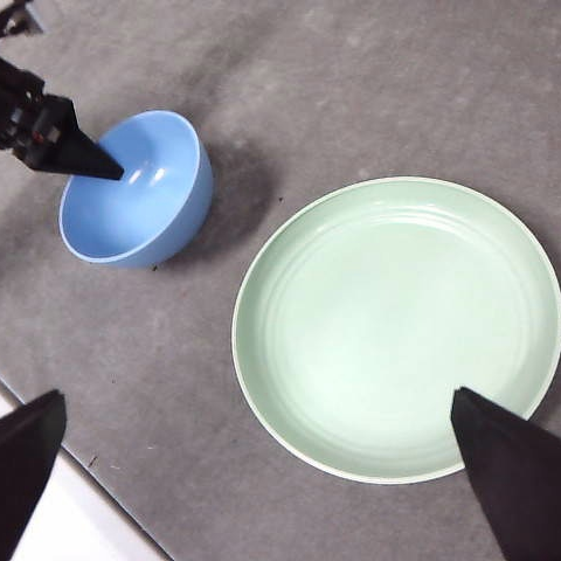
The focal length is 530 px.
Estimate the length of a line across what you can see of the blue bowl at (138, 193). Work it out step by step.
True size ≈ 13.0 cm
Opposite edges: (91, 262), (192, 127)
Size in pixels = √((192 − 91)² + (262 − 127)²) = 169 px
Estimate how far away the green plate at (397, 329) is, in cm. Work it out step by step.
True size ≈ 19.5 cm
Opposite edges: (264, 428), (527, 228)
Size in pixels = √((527 − 264)² + (428 − 228)²) = 330 px
Depth = focal length × true size ÷ size in pixels = 530 × 19.5 ÷ 330 = 31.3 cm
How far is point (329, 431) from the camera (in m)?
0.322
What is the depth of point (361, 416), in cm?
32.0
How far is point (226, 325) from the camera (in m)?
0.392
